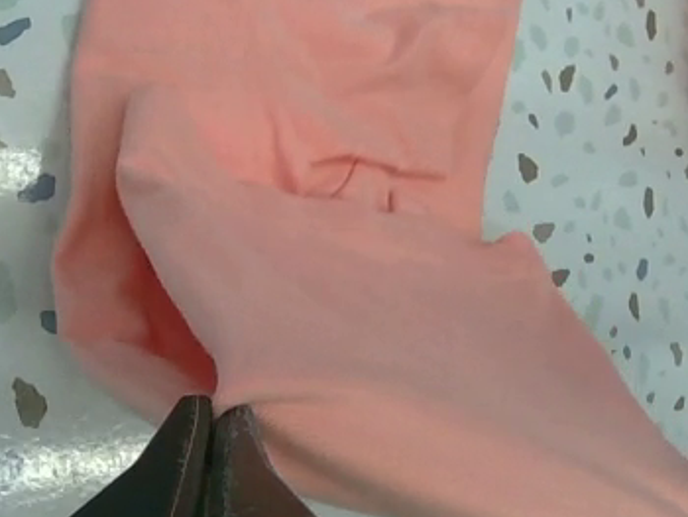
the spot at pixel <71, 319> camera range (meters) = 0.275
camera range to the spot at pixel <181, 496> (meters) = 0.091
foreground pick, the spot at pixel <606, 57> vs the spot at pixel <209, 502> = spot at pixel <209, 502>
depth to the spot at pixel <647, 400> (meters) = 0.531
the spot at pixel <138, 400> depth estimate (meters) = 0.294
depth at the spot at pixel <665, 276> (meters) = 0.547
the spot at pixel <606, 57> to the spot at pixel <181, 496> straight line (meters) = 0.481
